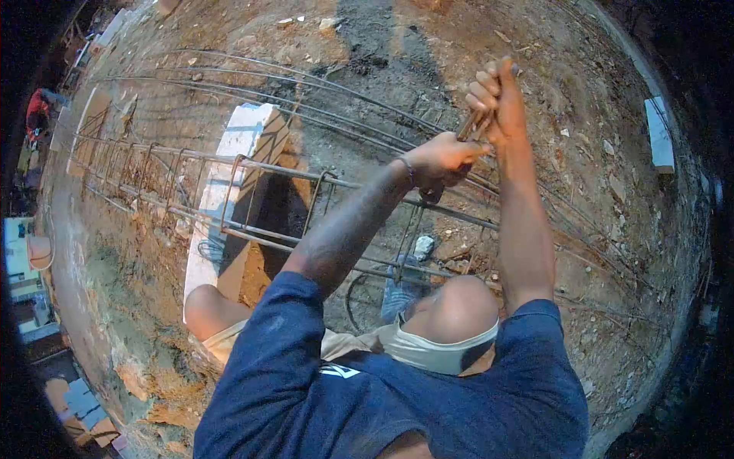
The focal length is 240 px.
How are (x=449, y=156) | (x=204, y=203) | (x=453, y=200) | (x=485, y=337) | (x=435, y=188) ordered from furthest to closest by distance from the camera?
(x=453, y=200)
(x=204, y=203)
(x=435, y=188)
(x=449, y=156)
(x=485, y=337)

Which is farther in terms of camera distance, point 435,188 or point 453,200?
point 453,200

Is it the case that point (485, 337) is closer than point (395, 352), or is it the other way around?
point (485, 337)

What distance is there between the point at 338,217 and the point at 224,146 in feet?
1.23

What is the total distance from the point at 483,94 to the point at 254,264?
70.7 centimetres

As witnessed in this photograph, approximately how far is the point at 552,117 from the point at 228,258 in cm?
117.3

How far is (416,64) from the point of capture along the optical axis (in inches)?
25.49

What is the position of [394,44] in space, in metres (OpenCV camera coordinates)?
(0.098, -0.659, 0.649)

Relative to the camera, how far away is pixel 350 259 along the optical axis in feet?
0.94

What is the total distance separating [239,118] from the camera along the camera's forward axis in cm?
43.7

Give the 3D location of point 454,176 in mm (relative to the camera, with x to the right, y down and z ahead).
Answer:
(125, -76, 317)

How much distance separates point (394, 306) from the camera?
0.58m

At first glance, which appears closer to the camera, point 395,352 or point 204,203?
point 395,352

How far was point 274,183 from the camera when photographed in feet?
2.14

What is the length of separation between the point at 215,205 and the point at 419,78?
704 mm

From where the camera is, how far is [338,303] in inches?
24.90

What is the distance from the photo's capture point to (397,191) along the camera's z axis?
302 mm

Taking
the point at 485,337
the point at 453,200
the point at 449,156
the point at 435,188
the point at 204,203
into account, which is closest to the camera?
the point at 485,337

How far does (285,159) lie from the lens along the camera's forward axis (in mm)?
639

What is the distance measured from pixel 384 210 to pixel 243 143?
0.37 metres

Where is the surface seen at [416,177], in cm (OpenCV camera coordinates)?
(6.4, -6.8, 29.8)

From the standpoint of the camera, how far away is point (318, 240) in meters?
0.27

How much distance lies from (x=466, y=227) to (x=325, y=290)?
1.649 ft
